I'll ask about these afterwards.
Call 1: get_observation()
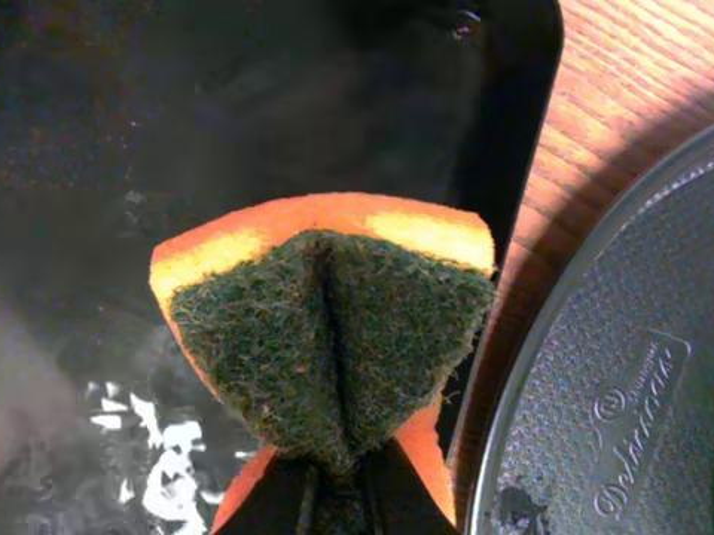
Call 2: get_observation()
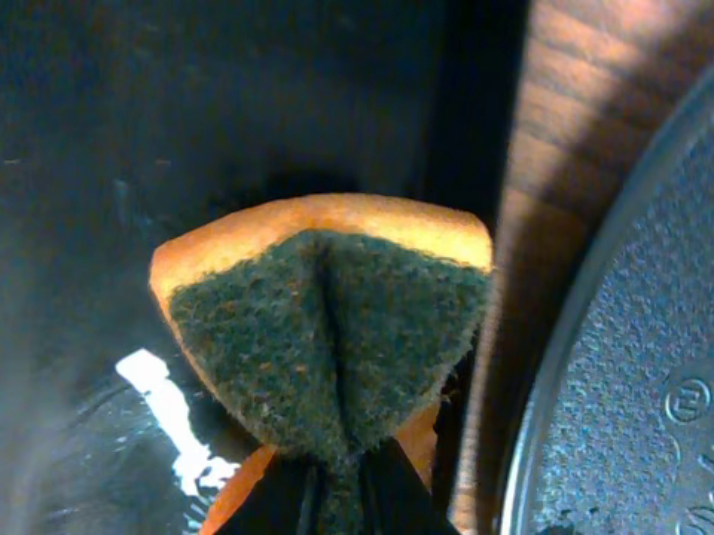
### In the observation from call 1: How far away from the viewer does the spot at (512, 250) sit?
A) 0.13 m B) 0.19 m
B)

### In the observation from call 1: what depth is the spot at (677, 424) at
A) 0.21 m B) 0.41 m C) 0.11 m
A)

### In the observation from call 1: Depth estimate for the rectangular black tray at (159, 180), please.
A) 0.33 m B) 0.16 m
B)

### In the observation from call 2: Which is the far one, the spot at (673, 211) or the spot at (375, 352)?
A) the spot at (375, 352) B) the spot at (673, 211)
B)

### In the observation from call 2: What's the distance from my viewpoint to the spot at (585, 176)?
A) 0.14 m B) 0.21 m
A)

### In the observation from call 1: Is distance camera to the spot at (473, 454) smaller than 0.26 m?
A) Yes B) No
A)

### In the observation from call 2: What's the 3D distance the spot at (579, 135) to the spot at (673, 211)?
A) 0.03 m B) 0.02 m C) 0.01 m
A)

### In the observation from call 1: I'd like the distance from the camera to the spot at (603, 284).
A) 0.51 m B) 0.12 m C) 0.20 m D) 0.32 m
C)

